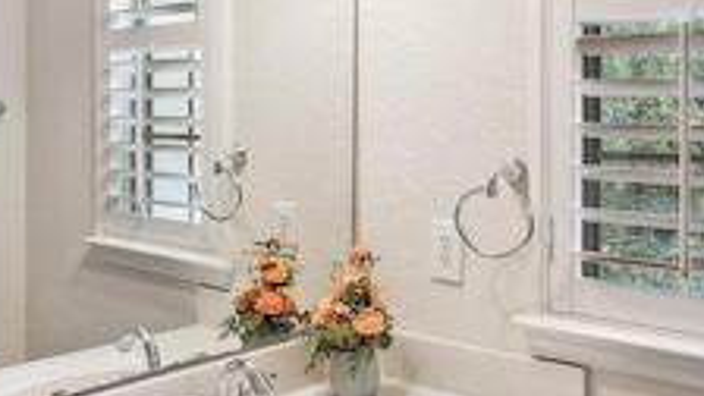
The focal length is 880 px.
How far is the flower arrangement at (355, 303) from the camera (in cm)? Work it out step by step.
Endpoints: (353, 242), (353, 357)
Actual size ≈ 20.7 cm
Size in the image = 357 − 242 = 115 px
Depth = focal length × actual size / size in the image = 880 × 20.7 / 115 = 158.4 cm
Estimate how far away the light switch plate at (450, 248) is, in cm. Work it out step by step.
Endpoints: (448, 219), (448, 286)
Actual size ≈ 12.6 cm
Size in the image = 286 − 219 = 67 px
Depth = focal length × actual size / size in the image = 880 × 12.6 / 67 = 165.5 cm
